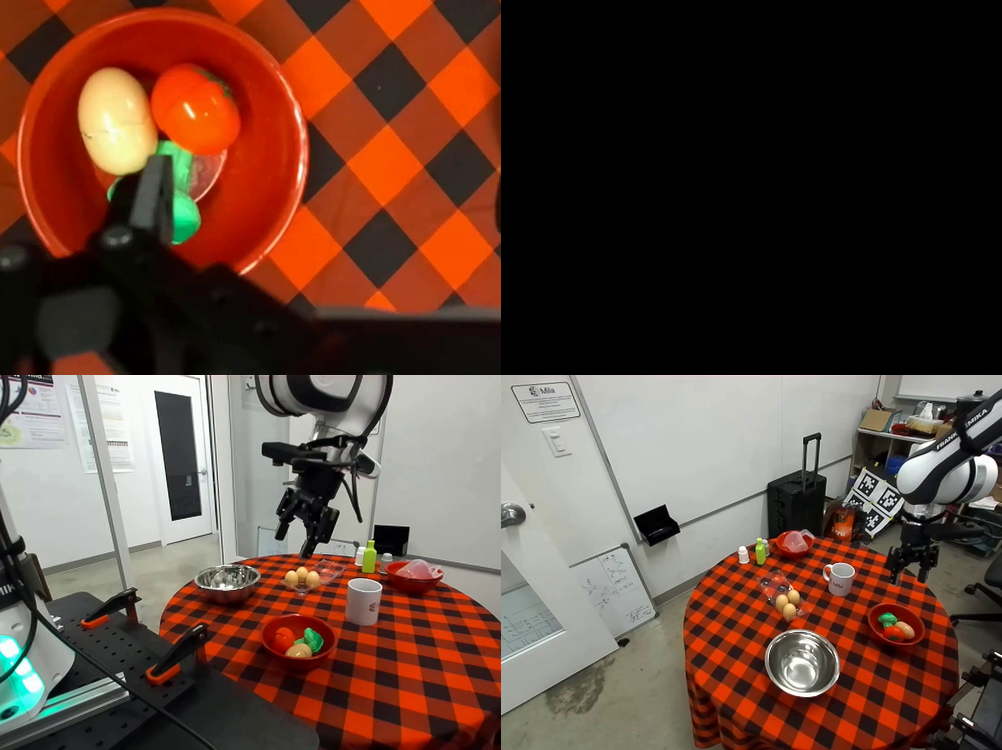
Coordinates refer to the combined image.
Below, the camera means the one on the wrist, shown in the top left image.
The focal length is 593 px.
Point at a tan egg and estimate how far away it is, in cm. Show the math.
Position in the image: (116, 122)
Edges: (79, 131), (149, 112)
Size in pixels = sqrt((149 - 79)^2 + (131 - 112)^2) = 73 px
Physical size ≈ 4.2 cm
Depth = focal length * physical size / size in pixels = 593 * 4.2 / 73 = 34.1 cm
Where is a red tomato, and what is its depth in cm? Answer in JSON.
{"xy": [196, 108], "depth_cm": 33.5}
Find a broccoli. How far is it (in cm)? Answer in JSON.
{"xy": [187, 218], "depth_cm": 34.4}
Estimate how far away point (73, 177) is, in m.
0.367
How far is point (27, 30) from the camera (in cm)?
37.6
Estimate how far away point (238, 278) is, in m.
0.097
